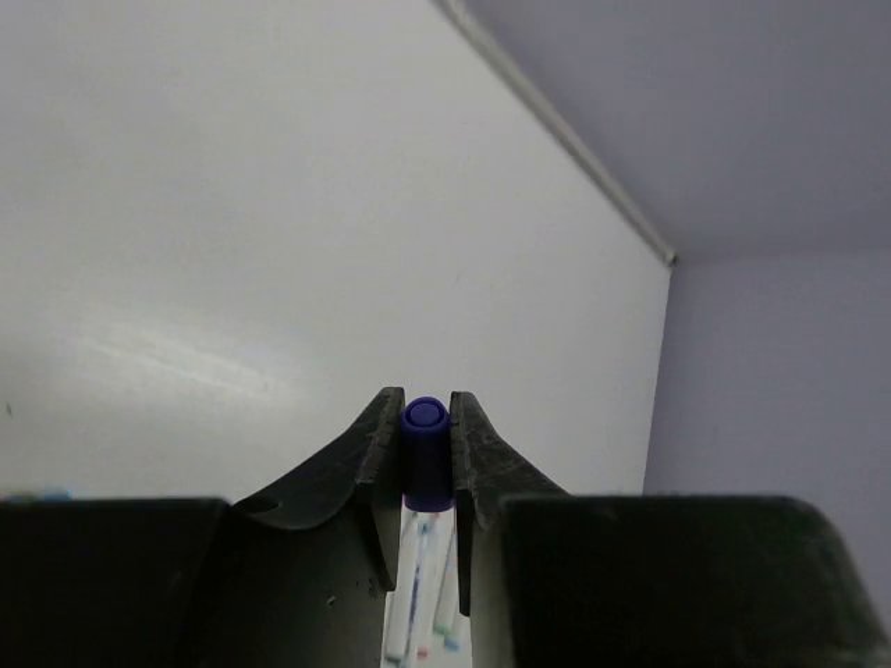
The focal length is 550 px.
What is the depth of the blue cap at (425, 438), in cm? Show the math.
Physical span: about 2.6 cm
Opposite edges: (423, 397), (429, 511)
Apparent span = sqrt((429 - 423)^2 + (511 - 397)^2) = 114 px
Distance = focal length * physical span / apparent span = 550 * 2.6 / 114 = 12.5 cm
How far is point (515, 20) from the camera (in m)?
0.477
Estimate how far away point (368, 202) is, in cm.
36.6
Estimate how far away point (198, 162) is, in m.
0.281
